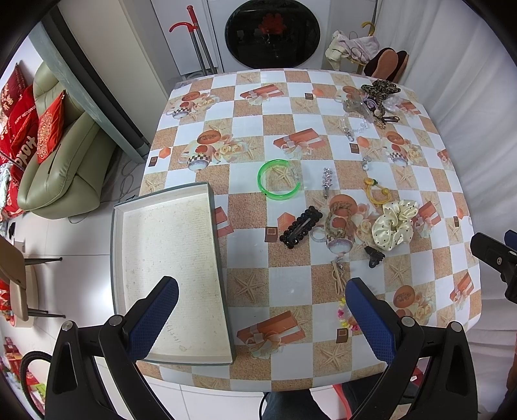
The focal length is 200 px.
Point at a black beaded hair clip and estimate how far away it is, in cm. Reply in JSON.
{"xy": [311, 216], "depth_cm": 31.7}
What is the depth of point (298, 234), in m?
0.306
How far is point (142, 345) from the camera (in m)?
0.066
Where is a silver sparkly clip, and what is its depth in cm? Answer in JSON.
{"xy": [327, 172], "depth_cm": 34.4}
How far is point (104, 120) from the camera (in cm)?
65.7
